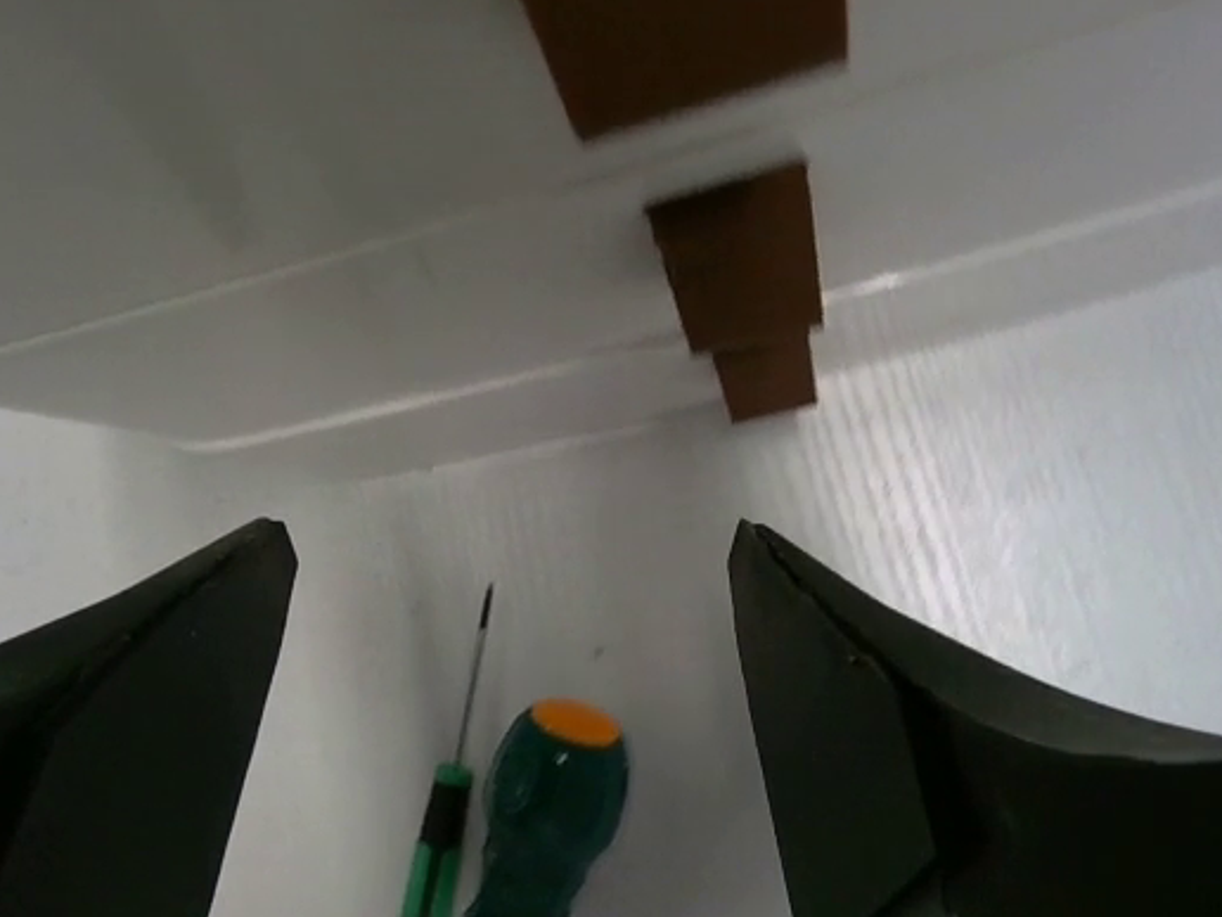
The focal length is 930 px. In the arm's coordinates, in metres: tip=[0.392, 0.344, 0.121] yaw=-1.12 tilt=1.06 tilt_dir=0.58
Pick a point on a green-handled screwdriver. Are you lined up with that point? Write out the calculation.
Green-handled screwdriver: pixel (439, 849)
Where the gripper would land if lowered straight down: (614, 564)
Gap right in the image ≈ -0.046 m
Gap up in the image ≈ -0.074 m
Image right, in the arm's axes = (cos(yaw), sin(yaw)) = (cos(-1.12), sin(-1.12)) = (0.436, -0.900)
Image up, in the arm's axes = (-sin(yaw), cos(yaw)) = (0.900, 0.436)
Move = gap right · image right + gap up · image up = -0.046 · (0.436, -0.900) + (-0.074) · (0.900, 0.436) = (-0.087, 0.009) m
Target = tip + move = (0.392, 0.344) + (-0.087, 0.009) = (0.305, 0.353) m
Distance to move = √((-0.087)² + 0.009²) = 0.087 m
Lined up (within 0.02 m)? 0.087 ≥ 0.02, so no
